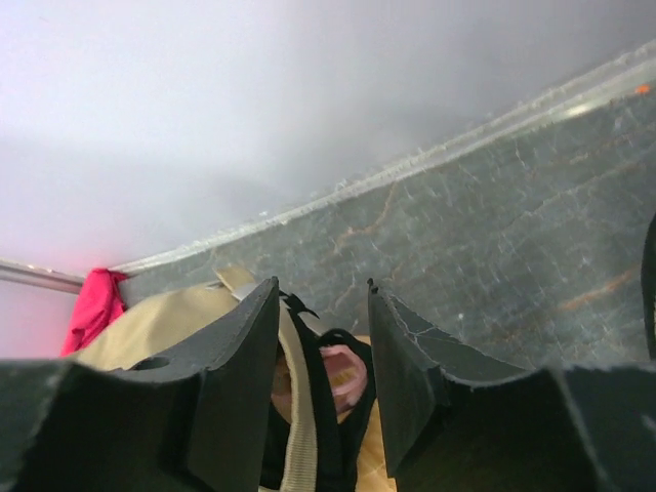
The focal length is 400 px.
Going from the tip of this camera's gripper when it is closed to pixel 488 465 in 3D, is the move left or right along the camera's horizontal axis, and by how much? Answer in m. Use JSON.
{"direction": "right", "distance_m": 0.022}

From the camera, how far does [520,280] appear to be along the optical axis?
33.9cm

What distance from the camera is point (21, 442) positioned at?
30 millimetres

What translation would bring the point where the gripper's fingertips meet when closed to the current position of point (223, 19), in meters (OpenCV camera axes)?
(-0.069, -0.172, 0.122)

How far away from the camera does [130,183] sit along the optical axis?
1.506 ft

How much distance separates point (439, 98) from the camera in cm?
35.3

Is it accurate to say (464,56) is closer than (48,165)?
Yes

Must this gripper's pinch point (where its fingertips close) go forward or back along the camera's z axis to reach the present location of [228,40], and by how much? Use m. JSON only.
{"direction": "forward", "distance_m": 0.136}

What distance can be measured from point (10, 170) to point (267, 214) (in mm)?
289

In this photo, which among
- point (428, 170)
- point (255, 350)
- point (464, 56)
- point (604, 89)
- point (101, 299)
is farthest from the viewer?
point (101, 299)

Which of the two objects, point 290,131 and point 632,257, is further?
point 290,131

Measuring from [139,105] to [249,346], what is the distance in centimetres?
32.1

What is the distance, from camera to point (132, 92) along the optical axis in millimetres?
326

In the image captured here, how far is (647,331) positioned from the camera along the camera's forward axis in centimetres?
27.8

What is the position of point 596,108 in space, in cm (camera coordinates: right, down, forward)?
(23.3, -12.1, 34.3)

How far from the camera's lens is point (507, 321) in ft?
1.10

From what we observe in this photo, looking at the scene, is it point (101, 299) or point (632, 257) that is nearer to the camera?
point (632, 257)

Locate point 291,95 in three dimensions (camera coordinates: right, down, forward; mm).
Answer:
(-31, -128, 338)

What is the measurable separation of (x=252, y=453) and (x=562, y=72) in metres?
0.38

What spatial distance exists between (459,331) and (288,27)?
0.28m

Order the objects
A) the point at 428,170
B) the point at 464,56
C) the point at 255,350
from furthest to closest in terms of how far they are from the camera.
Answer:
the point at 428,170, the point at 464,56, the point at 255,350

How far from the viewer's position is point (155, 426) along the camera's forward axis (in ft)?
0.16

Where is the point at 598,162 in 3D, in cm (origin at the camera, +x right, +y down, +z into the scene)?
(22.5, -7.1, 32.9)

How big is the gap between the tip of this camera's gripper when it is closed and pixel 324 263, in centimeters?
32.1

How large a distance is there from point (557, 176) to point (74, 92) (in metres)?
0.41

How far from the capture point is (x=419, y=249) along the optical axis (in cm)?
40.4

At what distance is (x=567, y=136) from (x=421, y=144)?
0.13m
